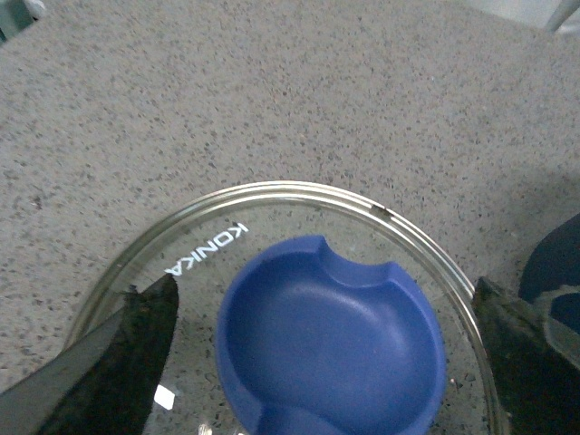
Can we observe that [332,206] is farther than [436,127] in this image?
No

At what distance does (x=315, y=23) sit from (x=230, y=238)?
20.0 cm

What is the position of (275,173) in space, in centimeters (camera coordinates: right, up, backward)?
(-0.7, 2.6, -18.6)

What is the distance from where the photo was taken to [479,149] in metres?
0.220

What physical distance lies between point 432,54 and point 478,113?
66mm

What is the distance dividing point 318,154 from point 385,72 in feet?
0.328

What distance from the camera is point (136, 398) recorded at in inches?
3.12

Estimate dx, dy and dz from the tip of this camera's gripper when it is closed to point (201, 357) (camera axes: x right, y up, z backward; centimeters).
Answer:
(-4.3, -3.1, -3.0)

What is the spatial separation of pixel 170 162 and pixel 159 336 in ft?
0.374

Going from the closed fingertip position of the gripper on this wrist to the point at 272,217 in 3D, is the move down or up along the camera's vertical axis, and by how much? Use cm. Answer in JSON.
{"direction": "up", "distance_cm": 2.1}

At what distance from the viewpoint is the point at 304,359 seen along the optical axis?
0.301 feet

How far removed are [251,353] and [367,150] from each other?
149mm

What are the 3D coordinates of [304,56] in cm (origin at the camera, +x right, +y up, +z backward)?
(1.1, 11.5, -24.7)

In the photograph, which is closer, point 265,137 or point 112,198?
point 112,198

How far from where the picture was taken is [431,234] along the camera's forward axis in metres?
0.179

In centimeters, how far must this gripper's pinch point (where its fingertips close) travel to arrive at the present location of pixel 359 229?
7.6

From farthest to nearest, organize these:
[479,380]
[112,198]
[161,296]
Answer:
1. [112,198]
2. [479,380]
3. [161,296]

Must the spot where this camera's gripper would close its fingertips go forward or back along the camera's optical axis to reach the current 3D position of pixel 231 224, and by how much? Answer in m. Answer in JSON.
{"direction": "forward", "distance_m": 0.062}

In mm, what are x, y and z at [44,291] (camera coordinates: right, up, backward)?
(-96, -26, -140)

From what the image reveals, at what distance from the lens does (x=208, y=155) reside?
18.8 cm

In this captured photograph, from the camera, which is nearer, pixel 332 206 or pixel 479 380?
pixel 479 380

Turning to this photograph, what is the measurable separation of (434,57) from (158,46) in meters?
0.198

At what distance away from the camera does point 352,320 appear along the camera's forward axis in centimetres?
9.8

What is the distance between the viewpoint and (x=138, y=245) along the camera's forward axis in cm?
14.9

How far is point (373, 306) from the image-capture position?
0.324 feet

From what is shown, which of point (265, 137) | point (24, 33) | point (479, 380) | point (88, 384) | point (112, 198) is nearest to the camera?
point (88, 384)

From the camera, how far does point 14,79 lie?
0.660 feet
